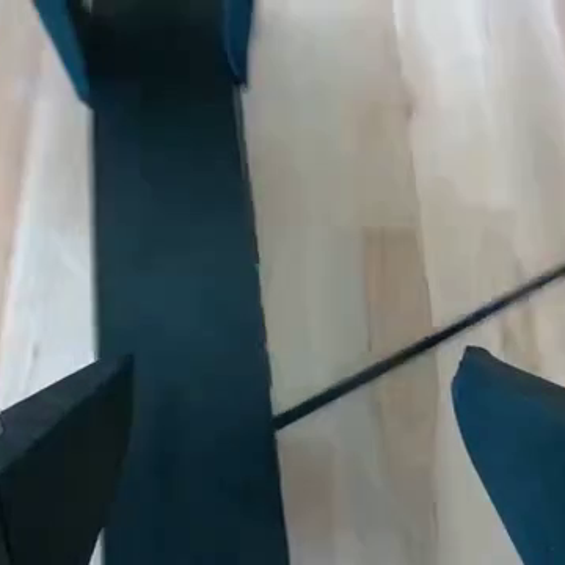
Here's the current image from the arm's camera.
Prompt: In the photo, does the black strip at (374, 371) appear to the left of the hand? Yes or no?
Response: No

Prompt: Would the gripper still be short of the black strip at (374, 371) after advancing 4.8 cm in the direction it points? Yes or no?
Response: Yes

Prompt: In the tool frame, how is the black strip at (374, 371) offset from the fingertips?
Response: Right 4.2 cm, then down 4.6 cm, then forward 8.3 cm

